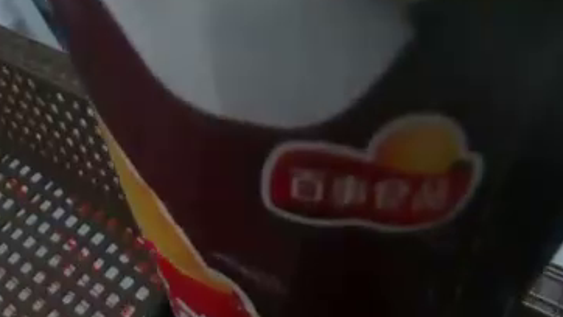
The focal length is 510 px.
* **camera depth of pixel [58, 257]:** 0.292 meters
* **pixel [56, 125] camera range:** 0.278 meters
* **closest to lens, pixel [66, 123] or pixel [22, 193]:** Pixel [66, 123]
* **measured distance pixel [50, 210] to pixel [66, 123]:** 0.070 meters
